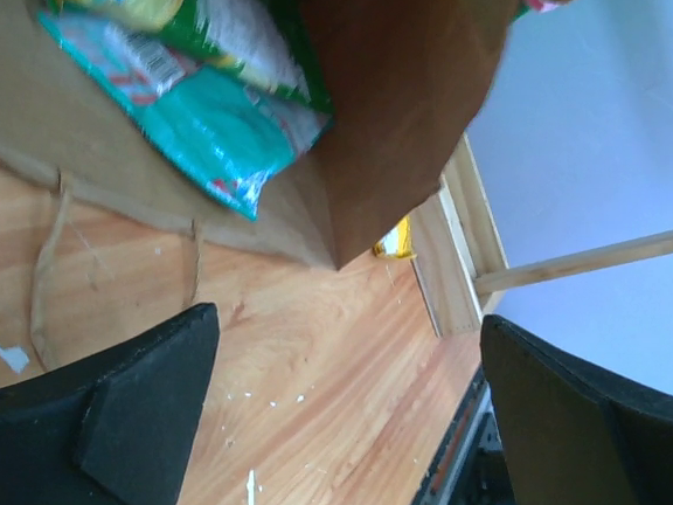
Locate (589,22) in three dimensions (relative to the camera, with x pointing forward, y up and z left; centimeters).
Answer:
(59.4, 30.4, -33.5)

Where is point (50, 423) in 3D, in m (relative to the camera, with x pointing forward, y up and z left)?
(0.068, -0.025, 0.043)

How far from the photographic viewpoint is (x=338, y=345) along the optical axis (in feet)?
1.129

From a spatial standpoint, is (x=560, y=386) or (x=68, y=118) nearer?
(x=560, y=386)

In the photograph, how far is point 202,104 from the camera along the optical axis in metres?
0.243

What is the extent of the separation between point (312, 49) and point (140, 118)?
161 mm

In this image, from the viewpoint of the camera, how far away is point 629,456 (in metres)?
0.067

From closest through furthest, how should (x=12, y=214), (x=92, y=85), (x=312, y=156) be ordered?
(x=12, y=214) < (x=92, y=85) < (x=312, y=156)

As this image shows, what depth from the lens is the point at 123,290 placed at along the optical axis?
21.1 centimetres

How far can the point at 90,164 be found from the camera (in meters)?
0.215

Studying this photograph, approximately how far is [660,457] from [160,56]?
0.819 ft

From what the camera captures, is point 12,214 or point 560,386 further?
point 12,214

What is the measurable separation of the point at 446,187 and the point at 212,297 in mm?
510

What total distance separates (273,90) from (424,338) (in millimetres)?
310

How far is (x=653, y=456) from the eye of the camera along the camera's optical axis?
0.202 feet

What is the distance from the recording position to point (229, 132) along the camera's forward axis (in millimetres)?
249

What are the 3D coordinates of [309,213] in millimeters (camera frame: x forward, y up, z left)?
(339, 29, 20)

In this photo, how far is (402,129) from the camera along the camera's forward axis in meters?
0.302

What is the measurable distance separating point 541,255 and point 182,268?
0.602 metres

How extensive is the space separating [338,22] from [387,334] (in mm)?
260

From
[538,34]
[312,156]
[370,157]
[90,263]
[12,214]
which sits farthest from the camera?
[538,34]

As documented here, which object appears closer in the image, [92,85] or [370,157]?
[92,85]

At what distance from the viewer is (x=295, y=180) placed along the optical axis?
334mm
